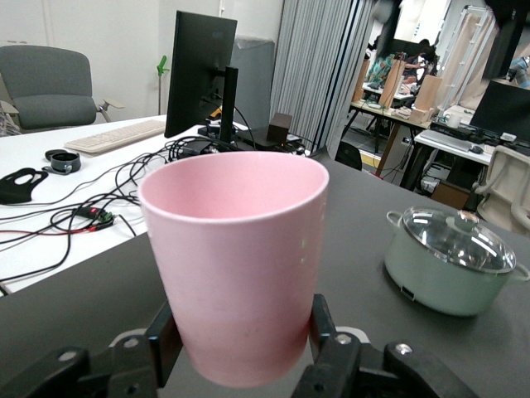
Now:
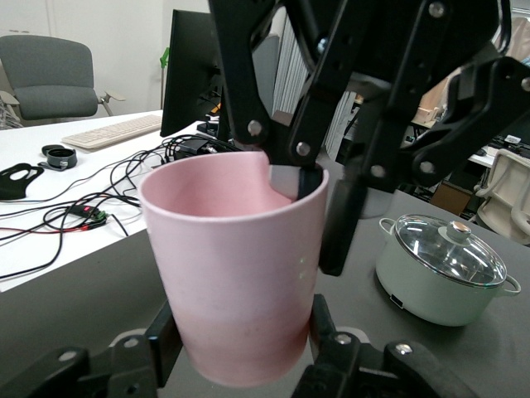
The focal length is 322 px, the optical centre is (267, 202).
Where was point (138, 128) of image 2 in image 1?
[140, 133]
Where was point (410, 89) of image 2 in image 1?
moved
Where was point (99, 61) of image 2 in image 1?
[97, 70]
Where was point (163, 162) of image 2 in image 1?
[165, 164]
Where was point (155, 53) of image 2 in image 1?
[152, 61]
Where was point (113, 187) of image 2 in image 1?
[119, 189]
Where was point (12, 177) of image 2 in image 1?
[16, 181]
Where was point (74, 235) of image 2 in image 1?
[82, 236]
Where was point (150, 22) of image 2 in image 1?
[146, 31]
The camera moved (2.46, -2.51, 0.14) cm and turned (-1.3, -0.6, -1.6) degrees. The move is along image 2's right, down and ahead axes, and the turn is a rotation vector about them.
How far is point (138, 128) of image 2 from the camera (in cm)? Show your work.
Match in image 1: (140, 133)
Lens distortion: small
With the camera's turn undone = (140, 133) rotated by (1.3, 0.6, 1.6) degrees = (145, 122)
Shift in x = 145 - 138 = 7 px, too small to triangulate
Depth ≈ 122.4 cm
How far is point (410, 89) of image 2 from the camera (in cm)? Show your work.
Match in image 1: it moved, so can't triangulate
Depth ≈ 12.0 cm
